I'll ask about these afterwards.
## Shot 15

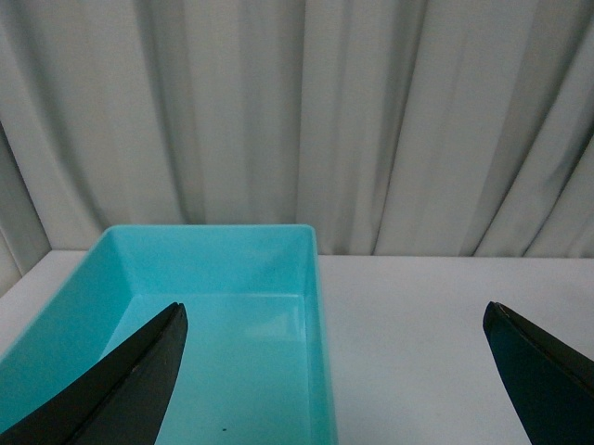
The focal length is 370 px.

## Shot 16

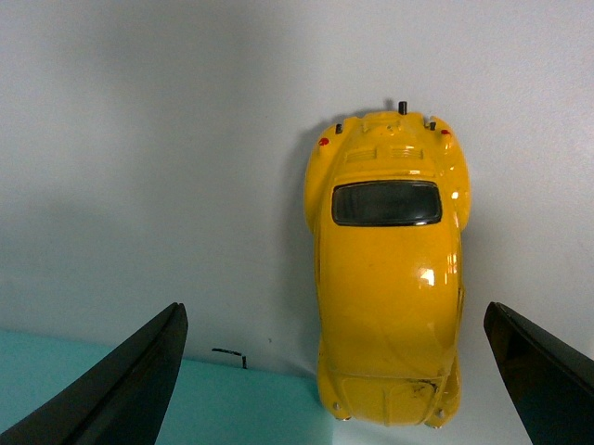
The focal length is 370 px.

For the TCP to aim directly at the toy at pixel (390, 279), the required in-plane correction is 12 mm to the right and 18 mm up.
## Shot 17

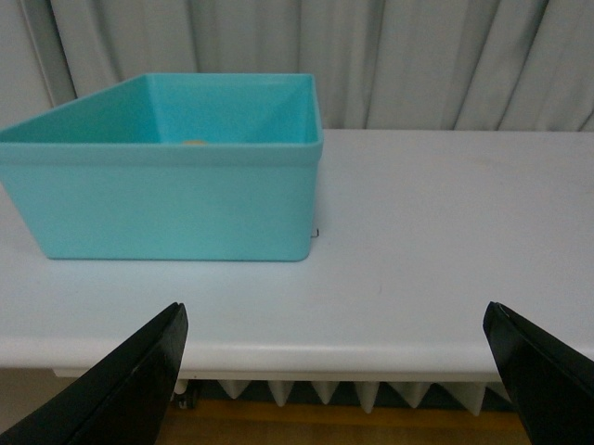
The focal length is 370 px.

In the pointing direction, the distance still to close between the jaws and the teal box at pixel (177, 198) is 188 mm.
